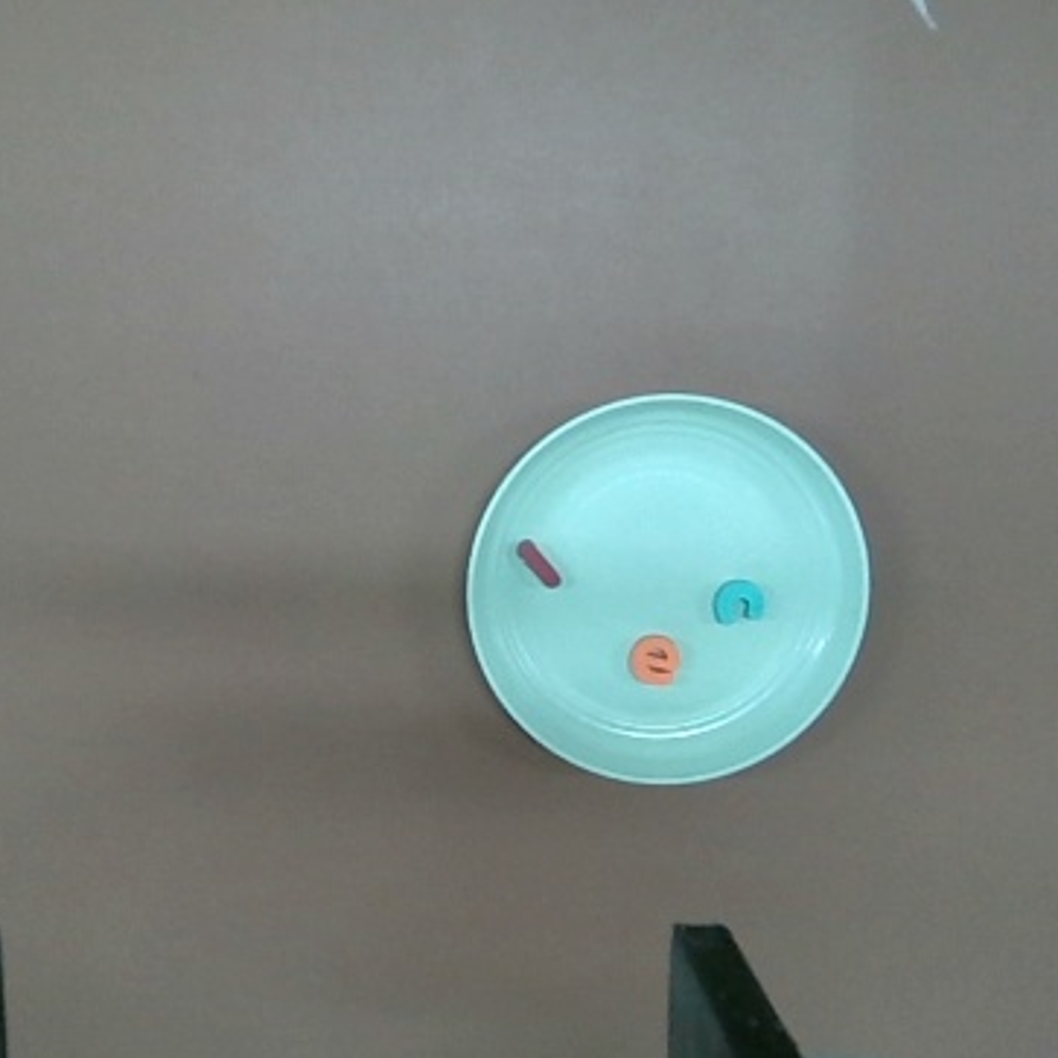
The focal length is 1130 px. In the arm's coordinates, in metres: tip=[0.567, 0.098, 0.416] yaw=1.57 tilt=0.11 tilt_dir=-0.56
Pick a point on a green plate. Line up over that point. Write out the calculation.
Green plate: at (695, 476)
Spot straight below the gripper: (438, 495)
Offset right in the picture ≈ 0.129 m
Offset up in the picture ≈ 0.009 m
Picture right, in the arm's axes = (cos(yaw), sin(yaw)) = (cos(1.57), sin(1.57)) = (0.001, 1.000)
Picture up, in the arm's axes = (-sin(yaw), cos(yaw)) = (-1.000, 0.001)
Move = offset right · picture right + offset up · picture up = 0.129 · (0.001, 1.000) + 0.009 · (-1.000, 0.001) = (-0.009, 0.129) m
New position = tip + move = (0.567, 0.098) + (-0.009, 0.129) = (0.558, 0.227) m
Length of the move = √((-0.009)² + 0.129²) = 0.129 m
Lined up to begin with (within 0.02 m)? 0.129 ≥ 0.02, so no
